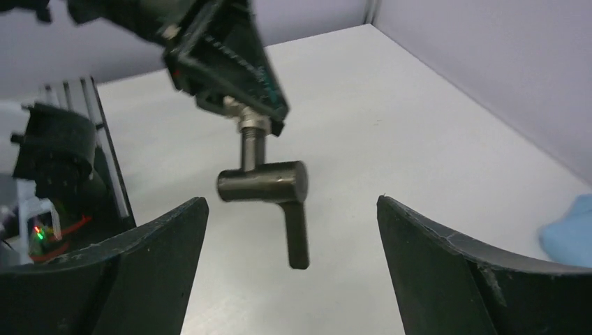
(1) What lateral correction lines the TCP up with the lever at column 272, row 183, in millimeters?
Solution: Probably 14 millimeters to the left.
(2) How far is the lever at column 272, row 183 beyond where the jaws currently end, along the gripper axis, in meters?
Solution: 0.043 meters forward.
